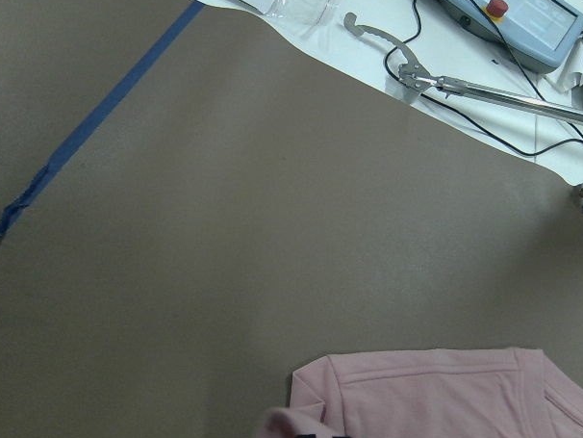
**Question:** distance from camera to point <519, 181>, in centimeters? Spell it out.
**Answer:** Thirty-eight centimetres

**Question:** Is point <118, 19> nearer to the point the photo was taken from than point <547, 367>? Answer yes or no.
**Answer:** No

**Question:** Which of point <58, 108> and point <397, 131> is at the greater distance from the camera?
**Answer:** Point <397, 131>

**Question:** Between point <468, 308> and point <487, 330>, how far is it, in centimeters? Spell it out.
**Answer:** Two centimetres

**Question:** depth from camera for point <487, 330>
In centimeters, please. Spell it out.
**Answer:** Thirty centimetres

